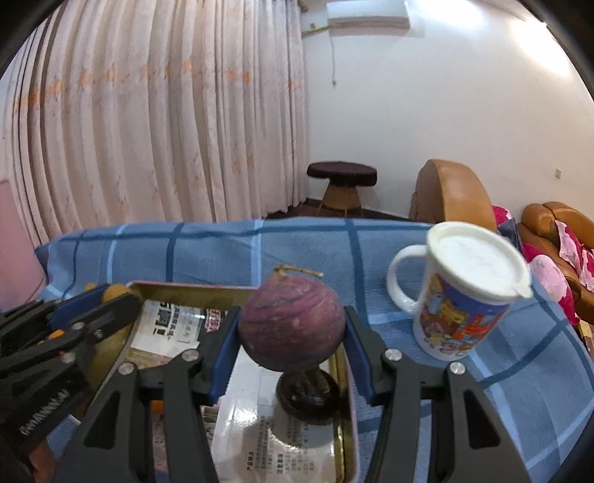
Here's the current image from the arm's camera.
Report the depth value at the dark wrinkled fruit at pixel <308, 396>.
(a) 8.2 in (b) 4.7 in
b
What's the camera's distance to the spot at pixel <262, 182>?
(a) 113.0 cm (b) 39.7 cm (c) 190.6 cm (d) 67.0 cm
c
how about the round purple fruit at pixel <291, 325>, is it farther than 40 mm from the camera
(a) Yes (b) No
a
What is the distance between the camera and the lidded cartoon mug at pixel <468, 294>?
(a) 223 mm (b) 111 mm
b
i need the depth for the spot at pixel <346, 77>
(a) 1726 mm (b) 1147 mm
a
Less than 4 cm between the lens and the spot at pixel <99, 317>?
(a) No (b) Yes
a
